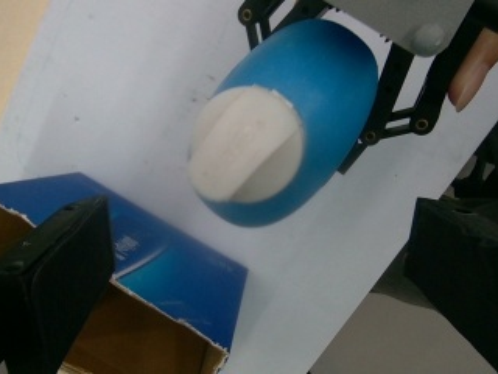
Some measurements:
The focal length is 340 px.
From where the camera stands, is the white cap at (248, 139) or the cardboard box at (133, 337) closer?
the white cap

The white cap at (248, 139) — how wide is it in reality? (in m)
0.030 meters

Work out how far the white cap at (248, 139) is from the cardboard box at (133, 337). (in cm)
32.7 centimeters

